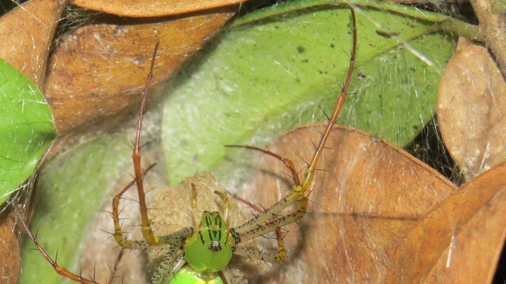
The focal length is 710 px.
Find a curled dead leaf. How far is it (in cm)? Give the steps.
Pixel: (120, 62)
Edge pixels: (46, 97), (233, 6)
Apparent span = √((233 - 46)² + (97 - 6)²) = 208 px
Physical span ≈ 2.3 cm
Depth = focal length · physical span / apparent span = 710 · 2.3 / 208 = 7.9 cm
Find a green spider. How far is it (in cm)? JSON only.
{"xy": [203, 246], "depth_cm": 8.9}
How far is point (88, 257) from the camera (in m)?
0.092
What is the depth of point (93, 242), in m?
0.092
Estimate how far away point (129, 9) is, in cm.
7.4
